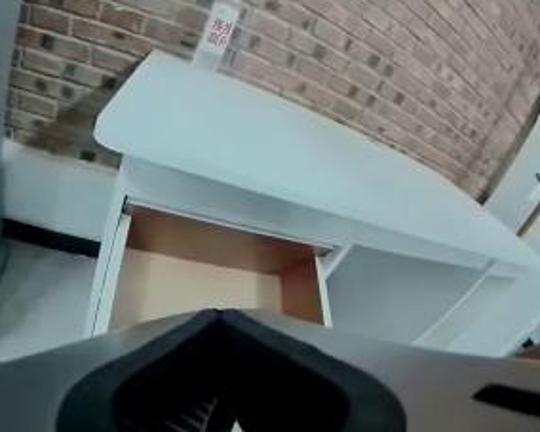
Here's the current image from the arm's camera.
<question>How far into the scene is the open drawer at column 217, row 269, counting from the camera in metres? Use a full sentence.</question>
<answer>The open drawer at column 217, row 269 has a depth from the camera of 0.444 m.</answer>
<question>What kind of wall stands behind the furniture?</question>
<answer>A brick wall</answer>
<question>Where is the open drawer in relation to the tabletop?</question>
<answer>The open drawer is under the tabletop.</answer>
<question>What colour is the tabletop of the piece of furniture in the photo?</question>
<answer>White</answer>
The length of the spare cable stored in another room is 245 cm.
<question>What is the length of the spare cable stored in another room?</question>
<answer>245 cm</answer>
